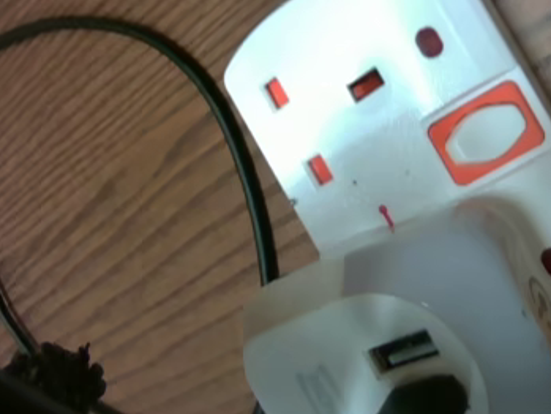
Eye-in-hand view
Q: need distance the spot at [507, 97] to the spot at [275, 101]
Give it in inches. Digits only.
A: 2.2
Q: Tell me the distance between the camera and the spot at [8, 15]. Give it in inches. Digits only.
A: 8.6
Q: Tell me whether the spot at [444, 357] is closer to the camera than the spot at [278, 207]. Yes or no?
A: Yes.
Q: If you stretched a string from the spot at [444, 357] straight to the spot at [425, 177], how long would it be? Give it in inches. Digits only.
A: 1.7
